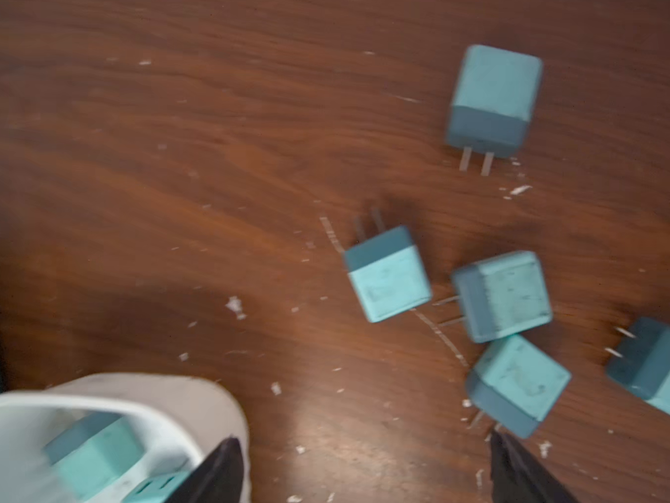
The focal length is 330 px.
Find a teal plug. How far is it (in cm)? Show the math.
Pixel: (95, 450)
Edge pixels: (74, 423), (115, 480)
Span in the image = sqrt((115 - 74)^2 + (480 - 423)^2) = 70 px
Physical span ≈ 4.6 cm
Distance = focal length * physical span / span in the image = 330 * 4.6 / 70 = 21.7 cm
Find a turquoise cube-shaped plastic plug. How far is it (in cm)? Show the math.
Pixel: (516, 381)
Edge pixels: (491, 417), (540, 350)
Span in the image = sqrt((540 - 491)^2 + (417 - 350)^2) = 83 px
Physical span ≈ 4.6 cm
Distance = focal length * physical span / span in the image = 330 * 4.6 / 83 = 18.3 cm
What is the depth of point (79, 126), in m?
0.23
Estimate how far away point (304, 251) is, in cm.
22.6
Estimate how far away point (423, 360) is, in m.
0.22
